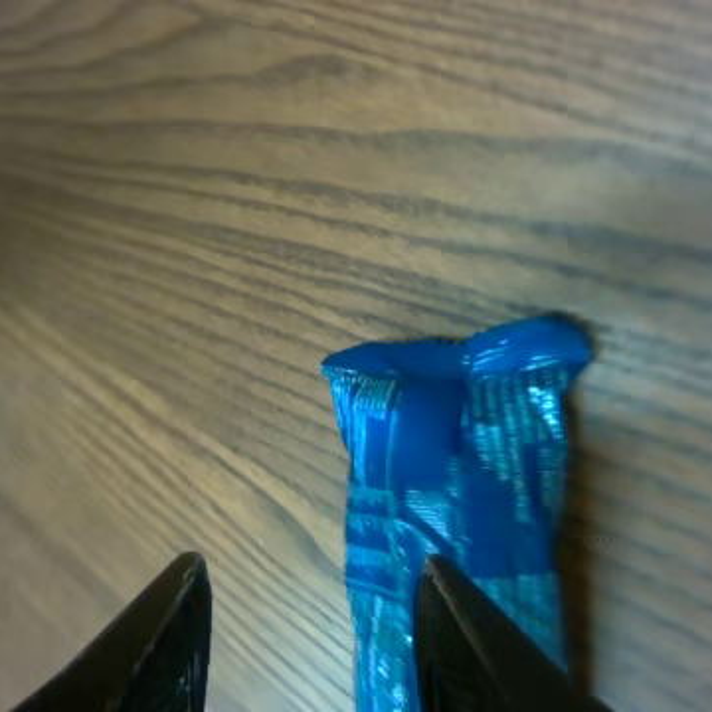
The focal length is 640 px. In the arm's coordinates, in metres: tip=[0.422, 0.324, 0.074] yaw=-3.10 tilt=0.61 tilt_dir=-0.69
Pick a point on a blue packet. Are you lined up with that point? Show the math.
Blue packet: pixel (447, 406)
Spot straight below the gripper: (416, 506)
Gap right in the image ≈ 0.005 m
Gap up in the image ≈ 0.021 m
Image right, in the arm's axes = (cos(yaw), sin(yaw)) = (cos(-3.10), sin(-3.10)) = (-0.999, -0.042)
Image up, in the arm's axes = (-sin(yaw), cos(yaw)) = (0.042, -0.999)
Move = gap right · image right + gap up · image up = 0.005 · (-0.999, -0.042) + 0.021 · (0.042, -0.999) = (-0.004, -0.021) m
New position = tip + move = (0.422, 0.324) + (-0.004, -0.021) = (0.418, 0.303) m
Length of the move = √((-0.004)² + (-0.021)²) = 0.021 m
Lined up (within 0.02 m)? 0.021 ≥ 0.02, so no
